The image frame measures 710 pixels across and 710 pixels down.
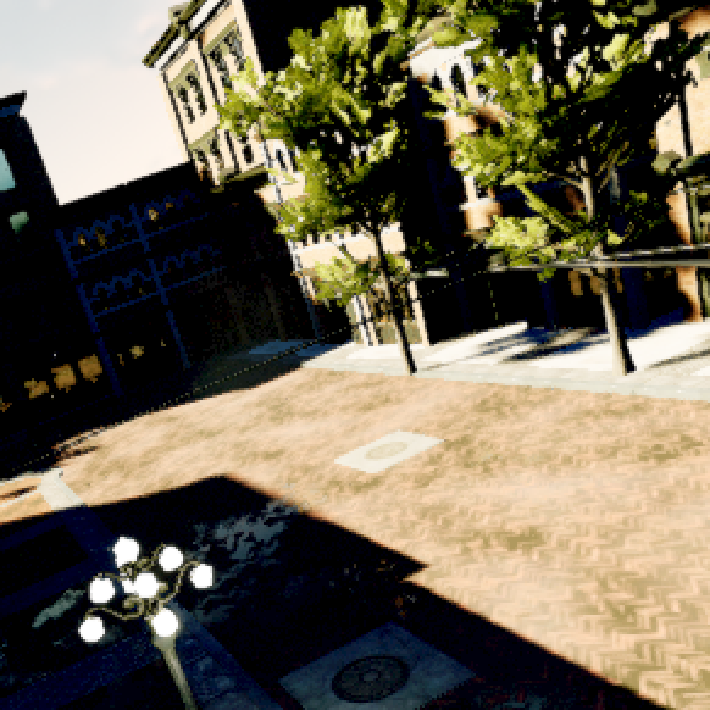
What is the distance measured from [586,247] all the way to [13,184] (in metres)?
29.7

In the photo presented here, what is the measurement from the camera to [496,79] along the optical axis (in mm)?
19488

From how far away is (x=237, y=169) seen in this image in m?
38.3

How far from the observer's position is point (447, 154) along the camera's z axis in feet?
91.1

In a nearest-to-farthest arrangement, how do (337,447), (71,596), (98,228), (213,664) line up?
(213,664), (71,596), (337,447), (98,228)

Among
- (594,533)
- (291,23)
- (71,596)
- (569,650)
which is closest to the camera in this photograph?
(569,650)

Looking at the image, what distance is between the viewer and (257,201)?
38.0m

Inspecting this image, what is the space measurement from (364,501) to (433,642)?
602 centimetres

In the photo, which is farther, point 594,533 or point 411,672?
point 594,533

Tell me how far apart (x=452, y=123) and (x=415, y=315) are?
20.0 ft

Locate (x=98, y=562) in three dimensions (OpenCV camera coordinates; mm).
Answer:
(-5968, 4821, 17074)

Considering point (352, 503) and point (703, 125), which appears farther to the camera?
point (703, 125)

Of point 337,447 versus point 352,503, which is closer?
point 352,503

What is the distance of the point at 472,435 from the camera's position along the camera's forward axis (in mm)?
19232

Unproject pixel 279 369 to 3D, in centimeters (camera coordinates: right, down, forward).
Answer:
(-337, 75, 3401)

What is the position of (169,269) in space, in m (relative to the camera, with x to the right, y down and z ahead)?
(-9.91, -4.38, 41.58)

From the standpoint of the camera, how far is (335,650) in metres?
11.4

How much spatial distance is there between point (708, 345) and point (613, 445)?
211 inches

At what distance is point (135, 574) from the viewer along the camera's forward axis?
7.28 meters

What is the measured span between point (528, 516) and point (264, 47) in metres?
24.9

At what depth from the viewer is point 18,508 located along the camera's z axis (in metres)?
23.8

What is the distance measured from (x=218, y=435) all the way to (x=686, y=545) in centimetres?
1674

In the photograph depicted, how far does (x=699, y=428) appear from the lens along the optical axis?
1626 cm
